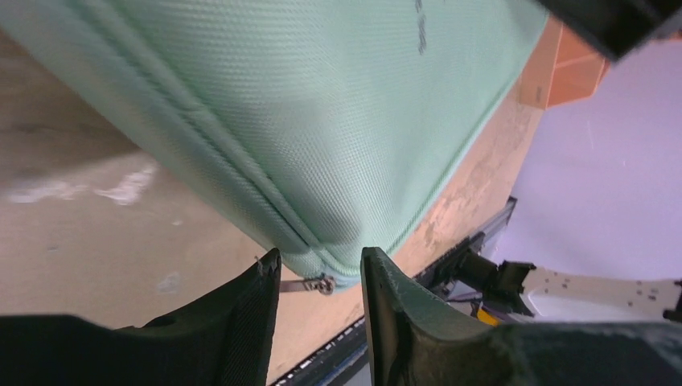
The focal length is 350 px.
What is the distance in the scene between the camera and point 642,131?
651 millimetres

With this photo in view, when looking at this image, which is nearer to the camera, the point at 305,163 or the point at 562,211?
the point at 305,163

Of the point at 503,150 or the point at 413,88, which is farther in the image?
the point at 503,150

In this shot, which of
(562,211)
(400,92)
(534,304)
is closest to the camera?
(400,92)

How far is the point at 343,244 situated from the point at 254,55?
0.085 meters

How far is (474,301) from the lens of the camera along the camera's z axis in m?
0.644

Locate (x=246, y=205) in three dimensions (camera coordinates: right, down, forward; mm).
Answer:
(-33, 3, 113)

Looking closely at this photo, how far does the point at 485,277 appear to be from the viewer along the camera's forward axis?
2.043ft

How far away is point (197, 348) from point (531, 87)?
599 mm

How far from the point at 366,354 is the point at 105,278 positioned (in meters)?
0.404

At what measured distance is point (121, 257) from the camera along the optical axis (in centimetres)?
17.7

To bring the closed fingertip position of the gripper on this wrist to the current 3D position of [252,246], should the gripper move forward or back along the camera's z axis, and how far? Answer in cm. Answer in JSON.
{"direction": "forward", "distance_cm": 9.7}

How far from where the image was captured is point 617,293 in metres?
0.441

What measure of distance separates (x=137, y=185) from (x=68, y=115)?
4.2 cm

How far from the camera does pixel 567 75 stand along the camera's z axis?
51.5 centimetres

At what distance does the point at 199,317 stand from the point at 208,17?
2.63 inches

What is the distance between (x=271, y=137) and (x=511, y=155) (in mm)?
678

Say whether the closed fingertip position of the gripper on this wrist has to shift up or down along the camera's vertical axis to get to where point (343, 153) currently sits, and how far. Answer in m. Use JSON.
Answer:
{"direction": "up", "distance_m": 0.040}

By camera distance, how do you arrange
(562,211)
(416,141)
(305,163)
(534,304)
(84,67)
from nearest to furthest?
(84,67) < (305,163) < (416,141) < (534,304) < (562,211)

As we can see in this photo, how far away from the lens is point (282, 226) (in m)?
0.123

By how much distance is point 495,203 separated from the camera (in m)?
0.736

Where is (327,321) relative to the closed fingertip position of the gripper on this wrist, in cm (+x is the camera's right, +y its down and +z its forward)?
(-1.3, 11.4, 23.6)

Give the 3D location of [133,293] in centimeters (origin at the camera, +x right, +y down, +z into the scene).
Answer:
(-11.8, 5.4, 19.0)

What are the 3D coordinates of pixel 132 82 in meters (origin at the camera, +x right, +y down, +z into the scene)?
(-0.052, -0.028, 0.083)

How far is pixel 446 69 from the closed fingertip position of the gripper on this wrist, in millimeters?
99

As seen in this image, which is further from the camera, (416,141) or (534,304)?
(534,304)

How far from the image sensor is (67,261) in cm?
15.8
